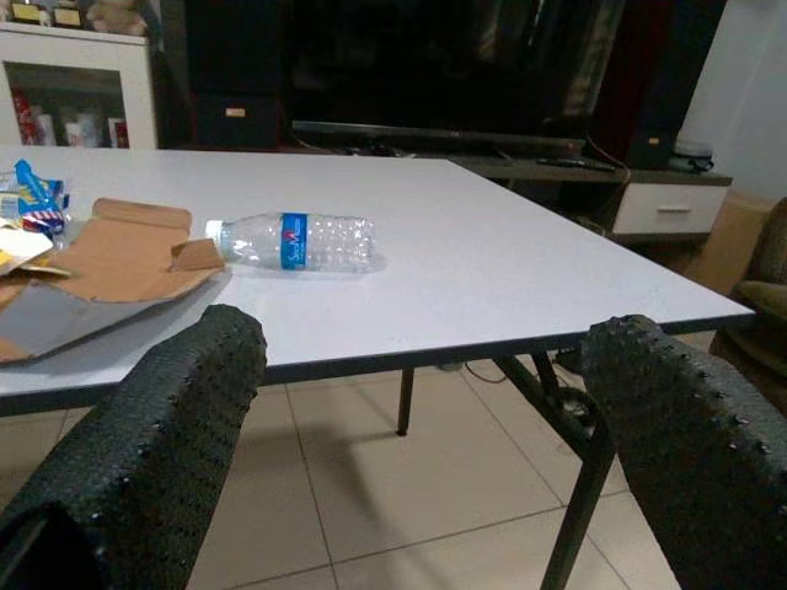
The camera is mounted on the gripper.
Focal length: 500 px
Can you estimate how wide the plastic bottle seen at (272, 240) actually is?

5.1 cm

What's the physical length of the plastic bottle seen at (272, 240)?

14.8 cm

Report the point-to-point distance between the table leg seen at (406, 393) and the plastic bottle seen at (272, 240).

84.7 cm

Next: the table leg seen at (406, 393) or the plastic bottle seen at (272, 240), which is closer to the camera?

the plastic bottle

